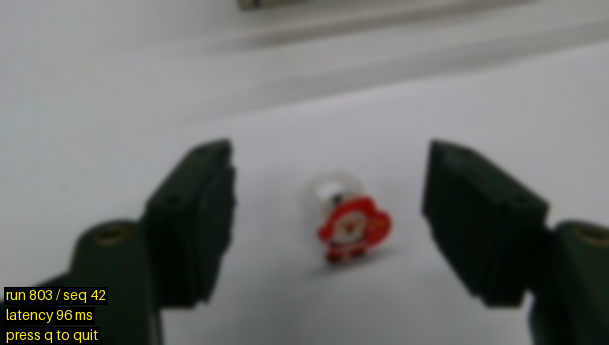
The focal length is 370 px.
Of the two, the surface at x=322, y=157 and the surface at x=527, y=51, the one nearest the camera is the surface at x=322, y=157.
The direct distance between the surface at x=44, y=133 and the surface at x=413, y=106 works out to 16 centimetres.
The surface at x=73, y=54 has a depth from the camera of 18 centimetres.
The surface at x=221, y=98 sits 17 centimetres from the camera.
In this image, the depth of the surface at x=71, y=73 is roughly 17 centimetres.
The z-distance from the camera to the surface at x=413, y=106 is 17 centimetres.
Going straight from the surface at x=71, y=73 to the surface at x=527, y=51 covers 23 centimetres.
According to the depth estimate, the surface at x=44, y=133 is 15 centimetres from the camera.
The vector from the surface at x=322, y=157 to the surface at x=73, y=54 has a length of 14 centimetres.
